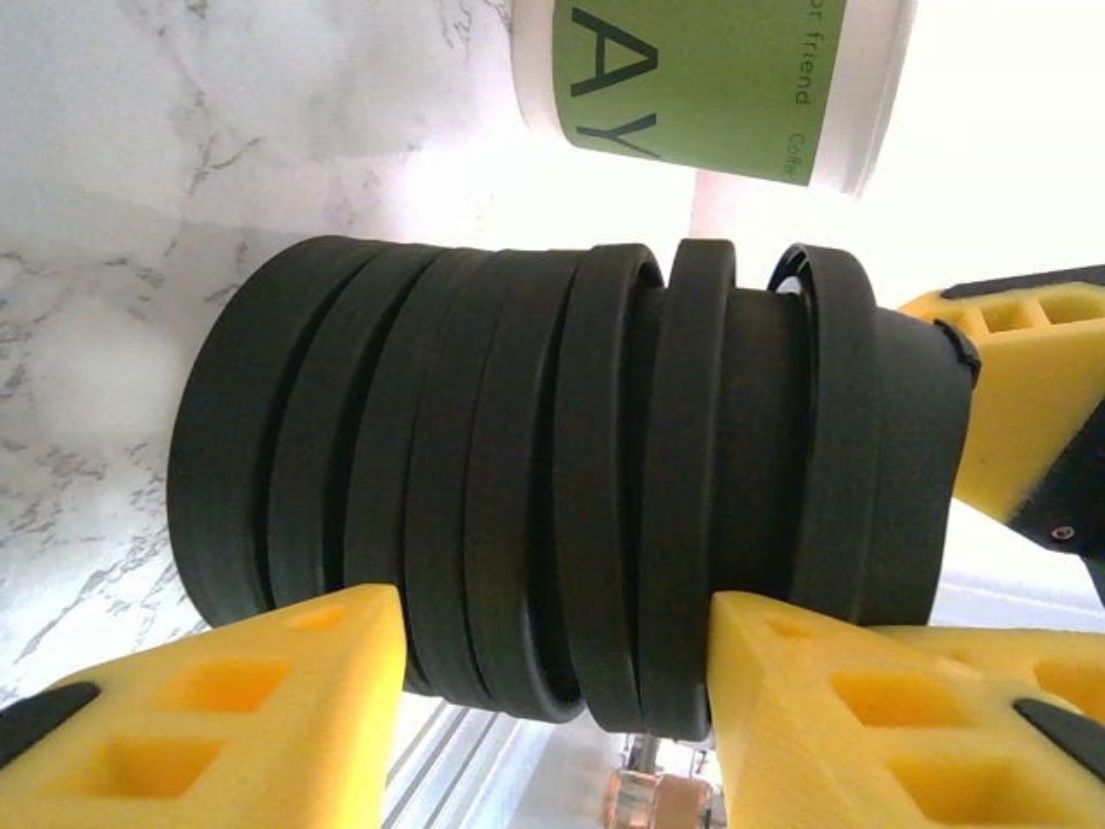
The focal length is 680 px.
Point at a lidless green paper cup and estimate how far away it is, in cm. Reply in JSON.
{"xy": [772, 90], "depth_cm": 18.3}
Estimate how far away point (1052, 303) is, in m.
0.141
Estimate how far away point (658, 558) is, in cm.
8.8
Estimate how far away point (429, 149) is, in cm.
17.1
